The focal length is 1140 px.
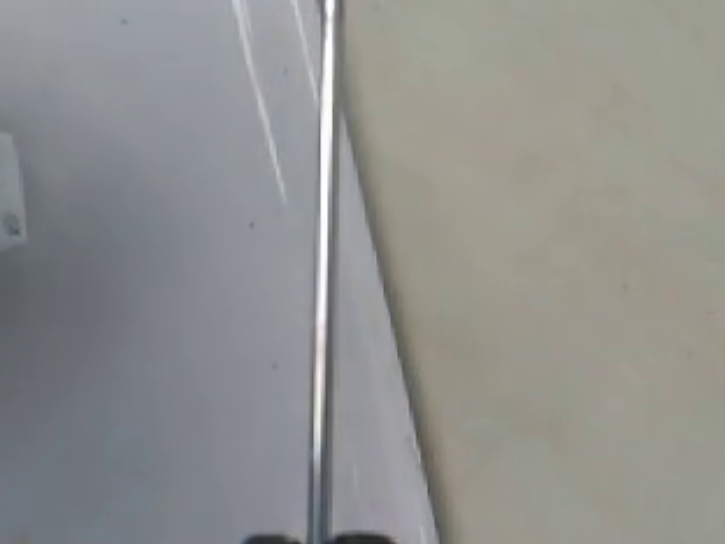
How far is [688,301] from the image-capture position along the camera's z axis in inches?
11.10

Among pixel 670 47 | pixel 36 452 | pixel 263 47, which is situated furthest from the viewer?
pixel 670 47

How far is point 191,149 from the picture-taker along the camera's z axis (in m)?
0.27

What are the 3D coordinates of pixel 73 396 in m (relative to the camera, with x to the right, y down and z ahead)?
(-0.065, 0.028, 0.253)

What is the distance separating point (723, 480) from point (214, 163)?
142 mm

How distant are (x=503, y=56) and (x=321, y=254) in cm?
7.1

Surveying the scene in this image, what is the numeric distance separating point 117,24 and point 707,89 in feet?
0.48

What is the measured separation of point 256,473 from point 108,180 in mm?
75

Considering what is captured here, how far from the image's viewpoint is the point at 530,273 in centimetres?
27.9

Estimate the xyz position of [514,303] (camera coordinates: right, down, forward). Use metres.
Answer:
(0.037, 0.008, 0.277)

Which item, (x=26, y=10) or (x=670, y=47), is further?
(x=670, y=47)

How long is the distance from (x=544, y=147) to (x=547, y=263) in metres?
0.03

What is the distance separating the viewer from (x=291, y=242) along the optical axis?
26.5cm

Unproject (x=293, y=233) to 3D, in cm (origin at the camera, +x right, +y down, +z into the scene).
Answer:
(-1.6, -0.9, 26.5)

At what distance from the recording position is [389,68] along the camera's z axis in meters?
0.28

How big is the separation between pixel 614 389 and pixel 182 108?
0.400 feet

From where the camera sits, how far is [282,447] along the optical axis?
257mm

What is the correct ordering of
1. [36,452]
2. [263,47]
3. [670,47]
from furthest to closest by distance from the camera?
1. [670,47]
2. [263,47]
3. [36,452]

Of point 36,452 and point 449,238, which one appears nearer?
point 36,452

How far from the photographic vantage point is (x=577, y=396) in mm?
274

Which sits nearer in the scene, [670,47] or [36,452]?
[36,452]

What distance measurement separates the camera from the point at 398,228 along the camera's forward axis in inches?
10.88

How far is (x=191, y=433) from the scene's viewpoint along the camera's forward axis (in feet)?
0.84
